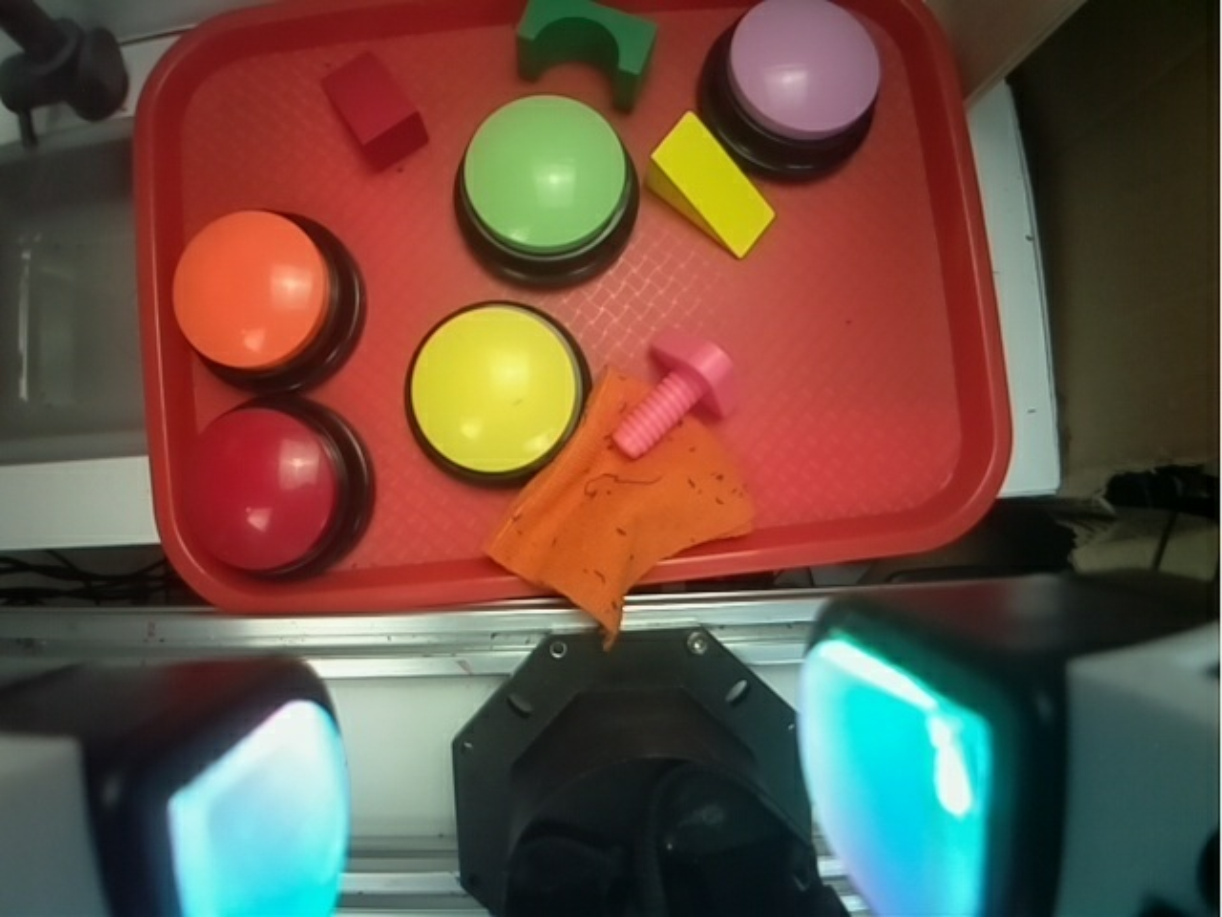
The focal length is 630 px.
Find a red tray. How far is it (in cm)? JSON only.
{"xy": [867, 434], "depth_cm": 31.3}
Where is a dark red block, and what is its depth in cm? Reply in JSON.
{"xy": [363, 90], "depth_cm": 29.5}
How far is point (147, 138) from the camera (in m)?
0.30
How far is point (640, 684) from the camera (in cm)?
26.3
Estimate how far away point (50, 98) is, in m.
0.30
